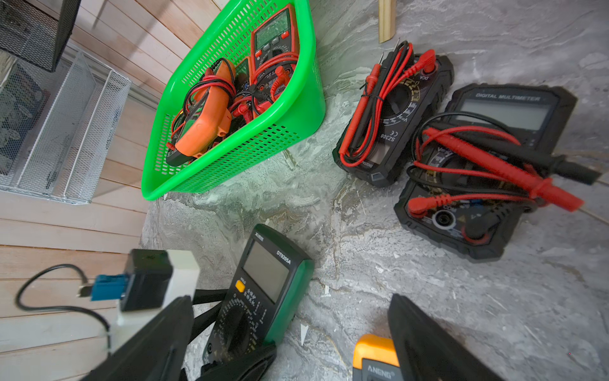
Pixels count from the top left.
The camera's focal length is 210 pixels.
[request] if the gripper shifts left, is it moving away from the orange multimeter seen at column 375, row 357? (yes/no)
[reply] yes
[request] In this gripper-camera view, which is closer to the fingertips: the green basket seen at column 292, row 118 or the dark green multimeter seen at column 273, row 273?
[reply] dark green multimeter
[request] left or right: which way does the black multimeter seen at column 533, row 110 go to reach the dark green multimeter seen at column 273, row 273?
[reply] left
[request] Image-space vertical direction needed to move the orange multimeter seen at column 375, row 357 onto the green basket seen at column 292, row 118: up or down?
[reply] up
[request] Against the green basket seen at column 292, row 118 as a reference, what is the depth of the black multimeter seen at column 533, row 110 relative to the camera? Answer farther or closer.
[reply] closer
